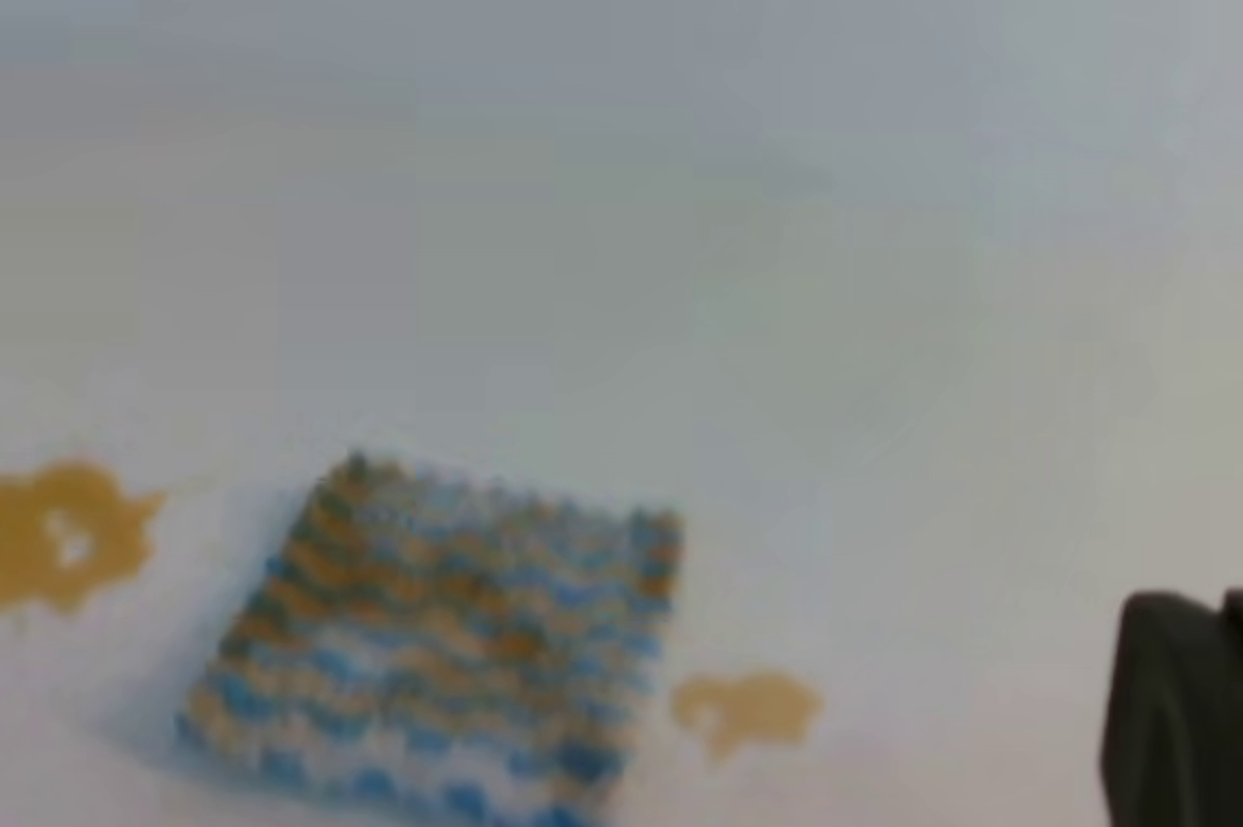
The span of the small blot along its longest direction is 3.8cm.
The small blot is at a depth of 34.2cm.
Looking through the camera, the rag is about 33.7cm away.
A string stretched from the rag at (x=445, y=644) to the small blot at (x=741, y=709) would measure 7.8cm.
